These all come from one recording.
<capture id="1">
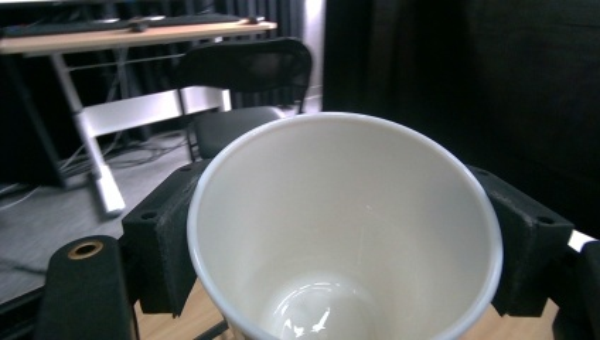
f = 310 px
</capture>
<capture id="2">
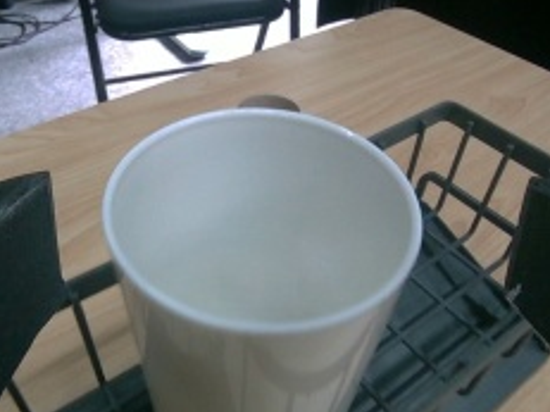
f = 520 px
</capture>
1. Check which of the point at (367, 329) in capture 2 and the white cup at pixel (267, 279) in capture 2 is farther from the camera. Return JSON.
{"result": "white cup at pixel (267, 279) in capture 2"}
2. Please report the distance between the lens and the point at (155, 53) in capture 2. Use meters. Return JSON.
{"result_m": 1.60}
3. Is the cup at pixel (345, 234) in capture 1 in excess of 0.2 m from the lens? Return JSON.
{"result": false}
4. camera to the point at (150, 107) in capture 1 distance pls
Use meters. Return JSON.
{"result_m": 1.61}
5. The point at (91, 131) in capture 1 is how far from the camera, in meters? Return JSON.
{"result_m": 1.48}
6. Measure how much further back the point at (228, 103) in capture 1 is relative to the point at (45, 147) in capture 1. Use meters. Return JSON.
{"result_m": 0.60}
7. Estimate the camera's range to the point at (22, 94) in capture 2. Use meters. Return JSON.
{"result_m": 1.44}
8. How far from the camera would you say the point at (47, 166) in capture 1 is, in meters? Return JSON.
{"result_m": 1.28}
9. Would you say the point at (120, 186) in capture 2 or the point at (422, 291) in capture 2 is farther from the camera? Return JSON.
{"result": "point at (422, 291) in capture 2"}
